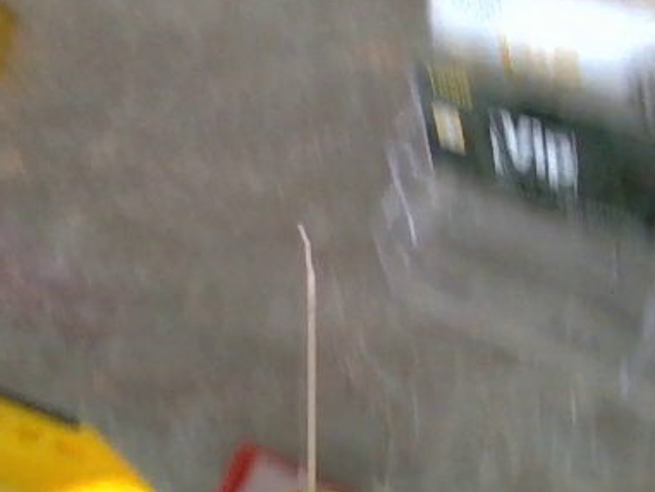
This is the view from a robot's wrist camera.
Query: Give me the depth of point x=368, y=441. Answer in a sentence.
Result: Measured from the camera, point x=368, y=441 is 25.4 cm away.
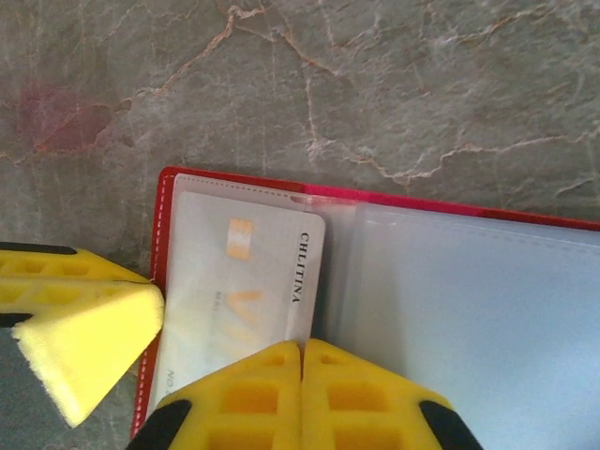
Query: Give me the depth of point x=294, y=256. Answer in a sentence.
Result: Measured from the camera, point x=294, y=256 is 9.5 cm away.
